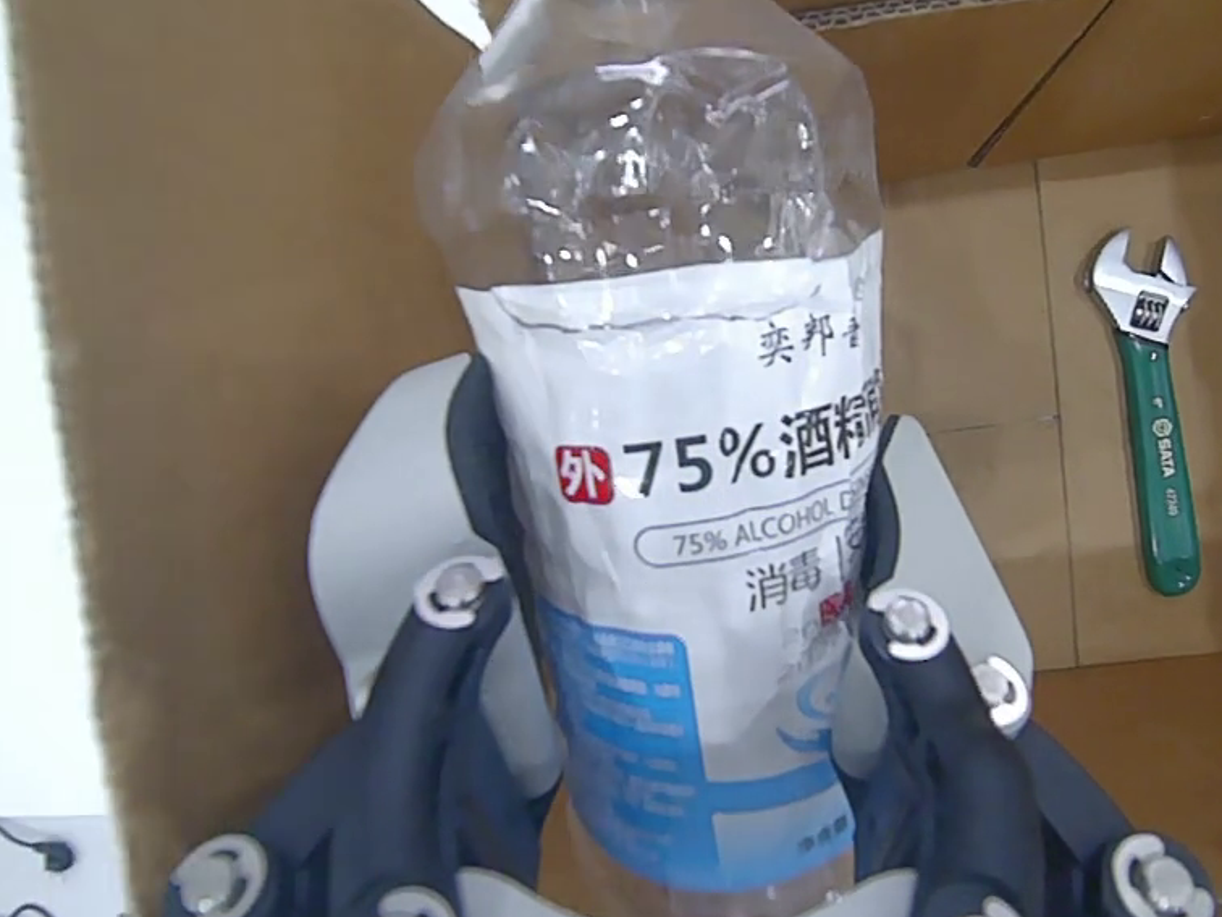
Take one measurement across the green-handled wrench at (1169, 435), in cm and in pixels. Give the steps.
True size ≈ 15.1 cm
Endpoints: (1127, 231), (1200, 579)
Size in the image = √((1200 - 1127)² + (579 - 231)²) = 356 px
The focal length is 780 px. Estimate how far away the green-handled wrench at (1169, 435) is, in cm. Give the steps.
Depth = focal length × true size / size in the image = 780 × 15.1 / 356 = 33.1 cm
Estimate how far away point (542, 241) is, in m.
0.090
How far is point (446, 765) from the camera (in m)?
0.073
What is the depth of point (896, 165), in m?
0.309
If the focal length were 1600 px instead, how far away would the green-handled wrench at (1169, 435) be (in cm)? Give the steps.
Depth = focal length × true size / size in the image = 1600 × 15.1 / 356 = 67.9 cm
